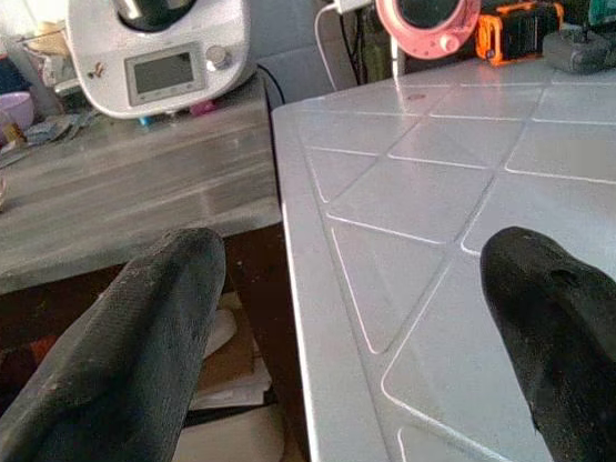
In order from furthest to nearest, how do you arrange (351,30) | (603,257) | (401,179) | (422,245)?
(351,30), (401,179), (422,245), (603,257)

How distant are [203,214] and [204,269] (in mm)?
309

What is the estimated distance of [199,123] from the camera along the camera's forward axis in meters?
0.670

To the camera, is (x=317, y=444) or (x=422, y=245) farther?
(x=422, y=245)

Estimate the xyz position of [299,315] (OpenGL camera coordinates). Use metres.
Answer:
(-0.005, -0.046, -0.246)

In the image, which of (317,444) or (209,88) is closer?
(317,444)

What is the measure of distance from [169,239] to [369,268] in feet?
0.622

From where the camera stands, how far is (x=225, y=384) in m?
0.849

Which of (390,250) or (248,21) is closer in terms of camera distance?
(390,250)

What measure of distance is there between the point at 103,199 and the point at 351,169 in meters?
0.266

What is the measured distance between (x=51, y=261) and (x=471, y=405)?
1.158ft

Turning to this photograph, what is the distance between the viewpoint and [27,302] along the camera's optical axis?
39.7cm

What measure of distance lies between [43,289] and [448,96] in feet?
1.545

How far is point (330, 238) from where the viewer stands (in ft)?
1.016

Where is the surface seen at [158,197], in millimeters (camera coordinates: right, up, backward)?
(-148, 33, -452)

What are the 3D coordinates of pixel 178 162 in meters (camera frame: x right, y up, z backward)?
(-0.152, 0.080, -0.533)

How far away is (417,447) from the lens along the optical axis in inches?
6.40

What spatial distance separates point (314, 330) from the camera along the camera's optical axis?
233 mm

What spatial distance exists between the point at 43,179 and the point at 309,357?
20.65 inches

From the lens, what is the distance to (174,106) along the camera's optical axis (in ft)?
2.312

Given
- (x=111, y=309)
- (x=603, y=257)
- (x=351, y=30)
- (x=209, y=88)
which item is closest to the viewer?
(x=111, y=309)

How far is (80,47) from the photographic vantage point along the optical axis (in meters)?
0.743

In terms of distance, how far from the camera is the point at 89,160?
2.055 feet
